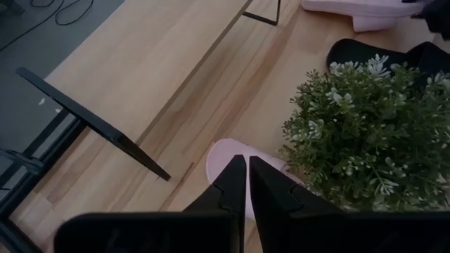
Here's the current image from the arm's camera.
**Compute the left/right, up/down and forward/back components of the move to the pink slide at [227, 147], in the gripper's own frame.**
1.0 cm to the left, 10.8 cm down and 25.9 cm forward.

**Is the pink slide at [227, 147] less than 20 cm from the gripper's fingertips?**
No.

